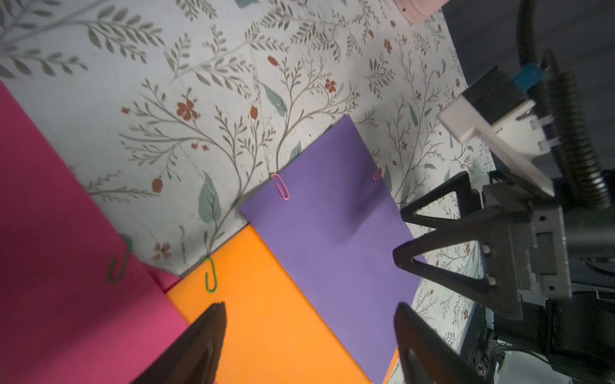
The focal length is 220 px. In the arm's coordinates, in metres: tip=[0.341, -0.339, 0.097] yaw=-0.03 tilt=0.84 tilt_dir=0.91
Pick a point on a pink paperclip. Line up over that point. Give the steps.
Pink paperclip: pixel (280, 189)
Where the gripper would land: (250, 281)
Gap right in the image ≈ 0.021 m
Gap up in the image ≈ 0.067 m
Image right, in the arm's axes = (cos(yaw), sin(yaw)) = (cos(-0.03), sin(-0.03)) = (1.000, -0.030)
Image up, in the arm's axes = (-sin(yaw), cos(yaw)) = (0.030, 1.000)
Move = gap right * image right + gap up * image up = 0.021 * (1.000, -0.030) + 0.067 * (0.030, 1.000) = (0.023, 0.066) m
Goal = tip + move = (0.341, -0.339) + (0.023, 0.066) = (0.364, -0.273) m
Distance to move = sqrt(0.023^2 + 0.066^2) = 0.070 m
Lined up before the move (within 0.02 m)? 0.070 >= 0.02, so no
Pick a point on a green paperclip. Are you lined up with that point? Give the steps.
Green paperclip: pixel (211, 276)
Where the gripper would land: (250, 281)
Gap right in the image ≈ -0.027 m
Gap up in the image ≈ 0.006 m
Image right, in the arm's axes = (cos(yaw), sin(yaw)) = (cos(-0.03), sin(-0.03)) = (1.000, -0.030)
Image up, in the arm's axes = (-sin(yaw), cos(yaw)) = (0.030, 1.000)
Move = gap right * image right + gap up * image up = -0.027 * (1.000, -0.030) + 0.006 * (0.030, 1.000) = (-0.027, 0.007) m
Goal = tip + move = (0.341, -0.339) + (-0.027, 0.007) = (0.314, -0.332) m
Distance to move = sqrt((-0.027)^2 + 0.007^2) = 0.028 m
Lined up (within 0.02 m)? 0.028 >= 0.02, so no
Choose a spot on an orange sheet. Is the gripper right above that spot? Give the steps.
Orange sheet: pixel (266, 316)
Where the gripper would land: (250, 281)
Gap right in the image ≈ 0.014 m
Gap up in the image ≈ -0.025 m
Image right, in the arm's axes = (cos(yaw), sin(yaw)) = (cos(-0.03), sin(-0.03)) = (1.000, -0.030)
Image up, in the arm's axes = (-sin(yaw), cos(yaw)) = (0.030, 1.000)
Move = gap right * image right + gap up * image up = 0.014 * (1.000, -0.030) + (-0.025) * (0.030, 1.000) = (0.013, -0.025) m
Goal = tip + move = (0.341, -0.339) + (0.013, -0.025) = (0.354, -0.364) m
Distance to move = sqrt(0.013^2 + (-0.025)^2) = 0.028 m
Lined up (within 0.02 m)? 0.028 >= 0.02, so no
